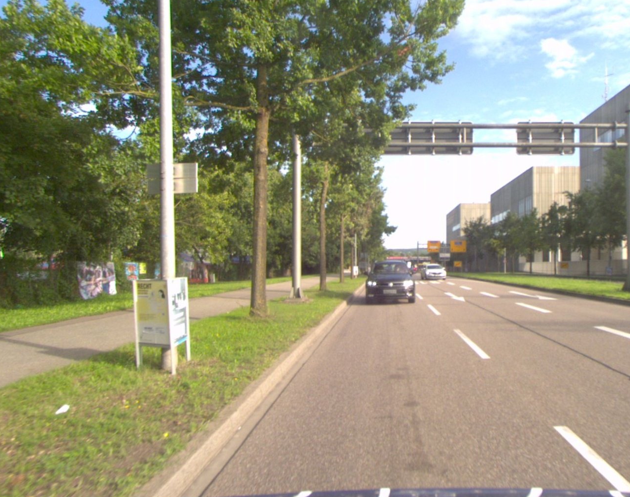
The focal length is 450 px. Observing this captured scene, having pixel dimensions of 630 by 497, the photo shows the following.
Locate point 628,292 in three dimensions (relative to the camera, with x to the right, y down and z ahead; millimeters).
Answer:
(11531, 1595, 14670)

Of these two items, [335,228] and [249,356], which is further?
[335,228]

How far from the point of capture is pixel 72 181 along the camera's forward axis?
1539cm

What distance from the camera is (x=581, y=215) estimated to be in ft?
149

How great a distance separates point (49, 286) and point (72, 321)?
8.81 m

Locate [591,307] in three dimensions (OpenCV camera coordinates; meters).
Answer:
(9.03, 1.92, 13.20)

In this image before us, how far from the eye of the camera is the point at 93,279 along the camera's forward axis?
22742 millimetres

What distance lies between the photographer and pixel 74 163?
48.3 feet

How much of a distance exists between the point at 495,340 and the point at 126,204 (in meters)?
17.6

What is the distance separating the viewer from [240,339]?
8751 mm

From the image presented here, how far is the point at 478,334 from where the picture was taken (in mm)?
9393

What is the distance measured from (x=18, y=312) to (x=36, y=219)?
12.9 ft

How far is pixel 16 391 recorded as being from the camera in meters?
6.31

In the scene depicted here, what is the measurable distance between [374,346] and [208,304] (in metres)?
9.44

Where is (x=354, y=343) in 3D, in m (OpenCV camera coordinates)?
(0.90, 1.97, 9.10)

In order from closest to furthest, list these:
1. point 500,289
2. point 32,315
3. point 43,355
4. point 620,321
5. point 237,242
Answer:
point 43,355 < point 620,321 < point 32,315 < point 500,289 < point 237,242

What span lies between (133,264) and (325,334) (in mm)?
19549

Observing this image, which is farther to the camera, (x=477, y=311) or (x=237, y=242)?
(x=237, y=242)

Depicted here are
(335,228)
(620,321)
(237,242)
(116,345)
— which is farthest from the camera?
(237,242)

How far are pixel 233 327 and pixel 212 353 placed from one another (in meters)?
2.68

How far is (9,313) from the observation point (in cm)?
1638

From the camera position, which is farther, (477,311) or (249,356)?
(477,311)

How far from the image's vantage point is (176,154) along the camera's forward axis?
36.6ft
